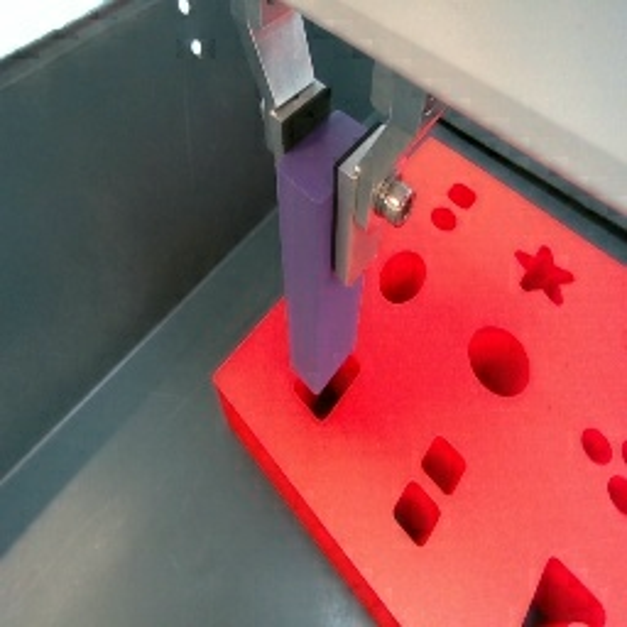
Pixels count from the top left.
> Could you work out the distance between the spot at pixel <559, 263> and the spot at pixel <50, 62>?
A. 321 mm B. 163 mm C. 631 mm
A.
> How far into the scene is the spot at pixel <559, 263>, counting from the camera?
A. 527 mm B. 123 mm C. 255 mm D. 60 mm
C.
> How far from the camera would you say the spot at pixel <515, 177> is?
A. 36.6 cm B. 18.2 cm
A.
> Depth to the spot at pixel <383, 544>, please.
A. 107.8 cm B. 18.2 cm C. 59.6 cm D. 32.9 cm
B.
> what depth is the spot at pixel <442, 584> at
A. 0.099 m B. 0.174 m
B.
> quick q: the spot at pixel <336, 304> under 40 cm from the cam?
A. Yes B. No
A.
